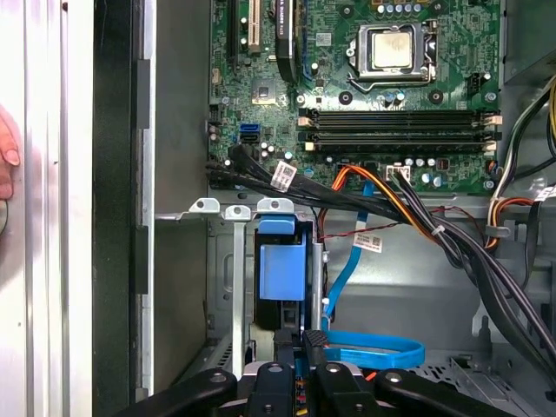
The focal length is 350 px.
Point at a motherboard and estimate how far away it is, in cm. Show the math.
Position in the image: (380, 86)
Edges: (210, 97), (498, 97)
Size in pixels = 498 − 210 = 288 px
Real size ≈ 24.4 cm
Depth = focal length × real size ÷ size in pixels = 350 × 24.4 ÷ 288 = 29.7 cm
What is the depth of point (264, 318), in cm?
16.9
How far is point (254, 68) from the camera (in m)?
0.305
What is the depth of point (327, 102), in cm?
29.8
